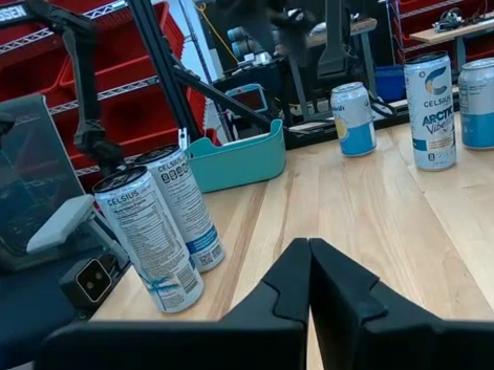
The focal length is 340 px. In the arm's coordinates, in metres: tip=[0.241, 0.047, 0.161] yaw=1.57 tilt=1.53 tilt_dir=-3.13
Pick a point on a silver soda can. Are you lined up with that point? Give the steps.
Silver soda can: at (427, 67)
Spot straight below the gripper: below the picture
Error right in the picture: about 0.187 m
Error up in the picture: about 0.365 m
Picture right, in the arm's axes = (cos(yaw), sin(yaw)) = (cos(1.57), sin(1.57)) = (0.001, 1.000)
Picture up, in the arm's axes = (-sin(yaw), cos(yaw)) = (-1.000, 0.001)
Move = error right * picture right + error up * picture up = 0.187 * (0.001, 1.000) + 0.365 * (-1.000, 0.001) = (-0.365, 0.187) m
Goal = tip + move = (0.241, 0.047) + (-0.365, 0.187) = (-0.124, 0.234) m
Length of the move = sqrt((-0.365)^2 + 0.187^2) = 0.410 m
Lined up (within 0.02 m)? 0.410 >= 0.02, so no
